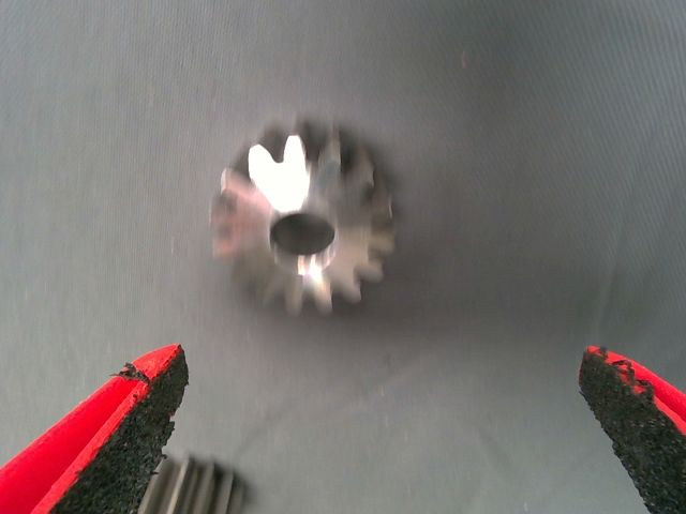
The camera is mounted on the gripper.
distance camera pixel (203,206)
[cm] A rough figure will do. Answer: 12 cm
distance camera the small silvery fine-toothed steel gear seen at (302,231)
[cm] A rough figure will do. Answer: 11 cm
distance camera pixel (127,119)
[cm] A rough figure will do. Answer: 11 cm
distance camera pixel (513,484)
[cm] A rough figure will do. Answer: 19 cm
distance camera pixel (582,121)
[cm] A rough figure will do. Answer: 11 cm
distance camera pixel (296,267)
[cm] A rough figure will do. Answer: 12 cm
